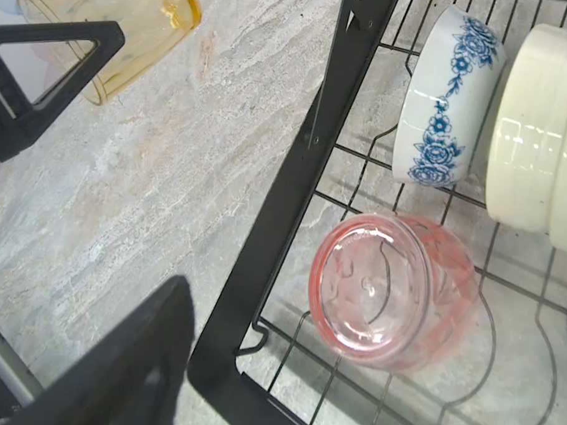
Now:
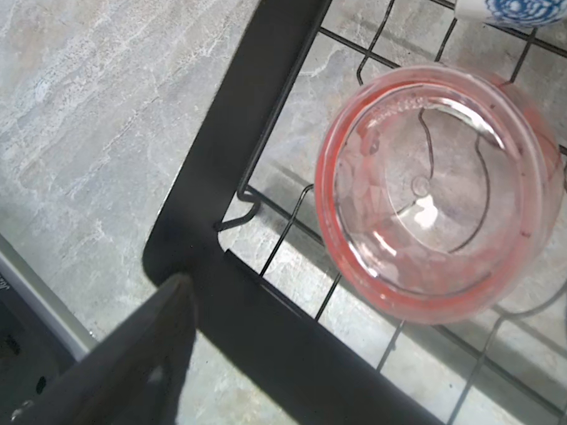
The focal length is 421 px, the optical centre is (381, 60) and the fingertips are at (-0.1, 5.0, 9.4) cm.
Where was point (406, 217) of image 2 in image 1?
[364, 310]
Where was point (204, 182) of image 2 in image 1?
[228, 315]
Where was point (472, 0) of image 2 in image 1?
[400, 173]
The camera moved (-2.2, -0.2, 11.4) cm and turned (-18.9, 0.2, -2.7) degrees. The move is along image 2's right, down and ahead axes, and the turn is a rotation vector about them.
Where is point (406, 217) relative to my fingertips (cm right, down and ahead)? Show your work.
In image 1: (364, 310)
Lens distortion: small, but non-square pixels can throw off triangulation
Estimated depth ≈ 11.4 cm
Right of the camera ≈ 0.7 cm
Down from the camera ≈ 4.0 cm
Offset = (right, down, depth) - fingertips = (0.7, 4.0, 11.4) - (-0.1, 5.0, 9.4) = (0.8, -1.0, 2.0) cm
Between the fingers? no
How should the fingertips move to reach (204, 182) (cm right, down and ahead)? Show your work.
In image 1: (228, 315)
Lens distortion: small, but non-square pixels can throw off triangulation
Estimated depth ≈ 19.6 cm
Right of the camera ≈ -8.2 cm
Down from the camera ≈ 5.3 cm
Offset = (right, down, depth) - fingertips = (-8.2, 5.3, 19.6) - (-0.1, 5.0, 9.4) = (-8.1, 0.3, 10.2) cm
Between the fingers? no
